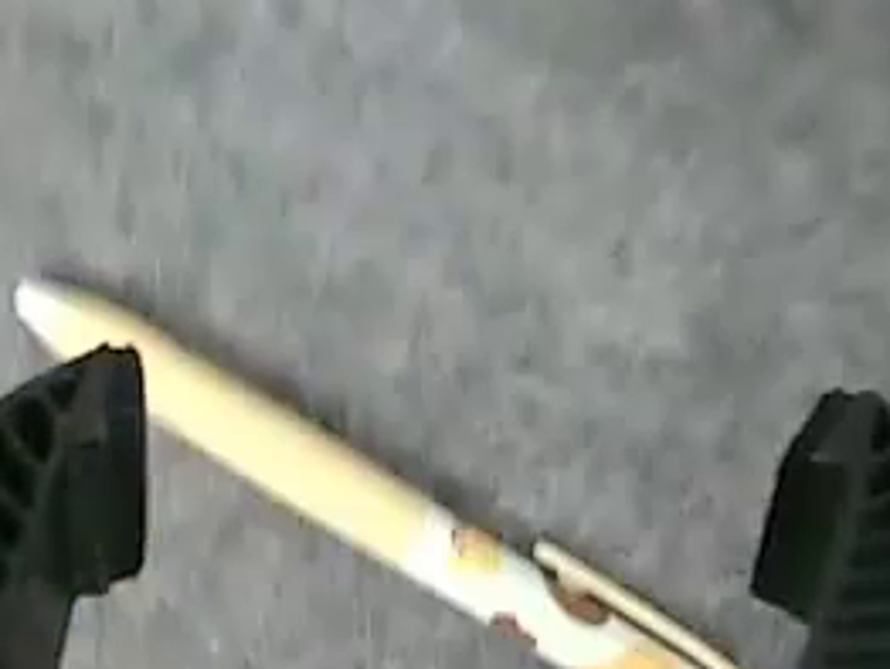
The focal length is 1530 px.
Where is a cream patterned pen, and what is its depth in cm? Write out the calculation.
Position in the image: (280, 453)
Edges: (379, 562), (423, 489)
Span in pixels = √((423 - 379)² + (562 - 489)²) = 85 px
Physical span ≈ 1.3 cm
Depth = focal length × physical span / span in pixels = 1530 × 1.3 / 85 = 23.4 cm
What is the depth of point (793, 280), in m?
0.23
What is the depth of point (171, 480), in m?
0.23
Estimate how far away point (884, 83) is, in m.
0.23
